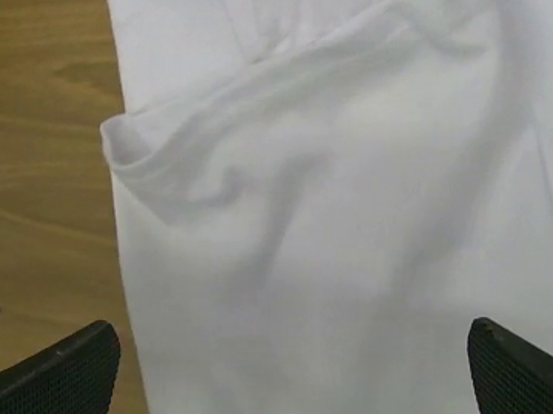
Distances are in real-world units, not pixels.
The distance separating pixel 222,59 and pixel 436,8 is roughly 113 mm.
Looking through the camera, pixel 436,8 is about 231 mm away.
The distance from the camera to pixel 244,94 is 262 mm.
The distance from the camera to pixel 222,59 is 304 mm.
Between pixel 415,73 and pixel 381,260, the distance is 75 mm.
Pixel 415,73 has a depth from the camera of 238 mm.
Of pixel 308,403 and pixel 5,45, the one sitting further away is pixel 5,45.
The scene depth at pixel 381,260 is 240 mm.
